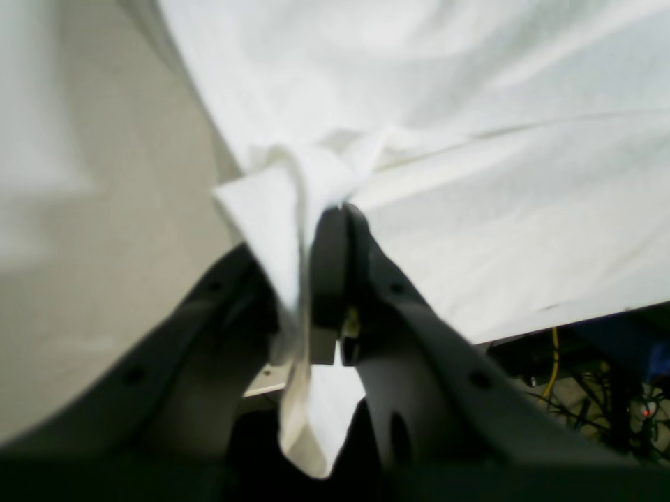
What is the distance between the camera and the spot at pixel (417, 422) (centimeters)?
7
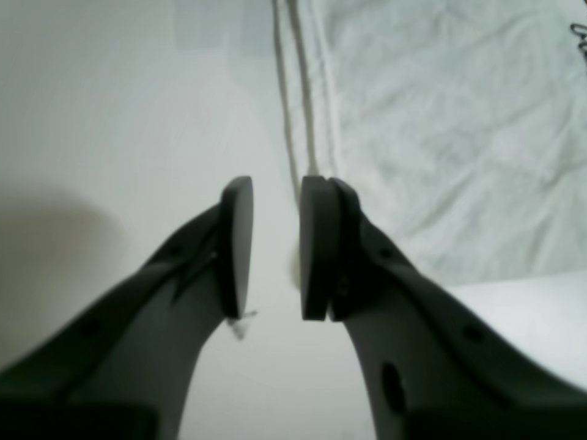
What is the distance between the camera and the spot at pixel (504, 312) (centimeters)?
20
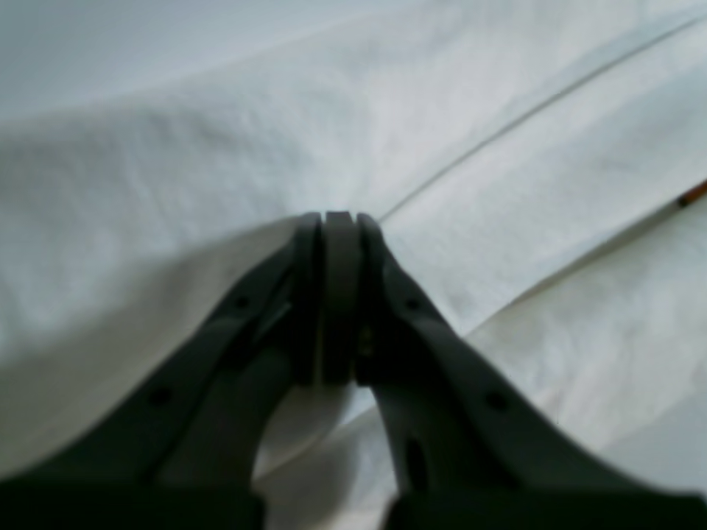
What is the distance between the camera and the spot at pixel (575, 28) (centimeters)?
15
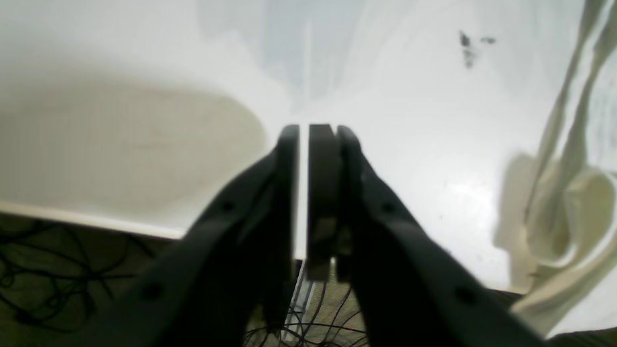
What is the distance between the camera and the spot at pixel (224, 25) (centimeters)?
12
